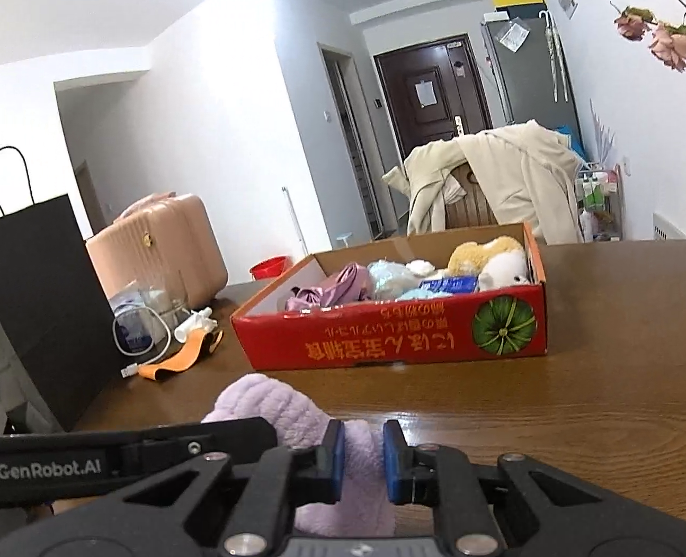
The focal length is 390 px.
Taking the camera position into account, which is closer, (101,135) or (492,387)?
(492,387)

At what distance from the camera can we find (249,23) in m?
2.563

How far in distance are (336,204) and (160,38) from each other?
2.378m

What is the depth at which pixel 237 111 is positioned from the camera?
2905mm

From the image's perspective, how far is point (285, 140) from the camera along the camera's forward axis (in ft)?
9.400

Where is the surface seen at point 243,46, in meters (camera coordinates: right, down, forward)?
(-0.792, -1.863, 2.665)

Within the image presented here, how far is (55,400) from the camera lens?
43.4 centimetres

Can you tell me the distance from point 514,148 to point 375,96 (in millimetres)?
3808

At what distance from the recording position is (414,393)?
1.064 feet

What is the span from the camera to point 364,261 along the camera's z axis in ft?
1.947

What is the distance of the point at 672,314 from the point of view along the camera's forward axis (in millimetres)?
303

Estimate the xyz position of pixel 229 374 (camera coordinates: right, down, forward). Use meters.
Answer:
(-0.143, 0.115, 0.465)

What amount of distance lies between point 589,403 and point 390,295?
0.898 ft

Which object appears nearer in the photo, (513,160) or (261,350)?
(261,350)

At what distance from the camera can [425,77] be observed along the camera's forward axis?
13.935 ft

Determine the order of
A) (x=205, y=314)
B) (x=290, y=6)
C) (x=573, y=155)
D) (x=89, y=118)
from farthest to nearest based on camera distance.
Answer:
(x=89, y=118), (x=290, y=6), (x=573, y=155), (x=205, y=314)

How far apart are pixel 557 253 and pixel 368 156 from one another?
12.583 ft
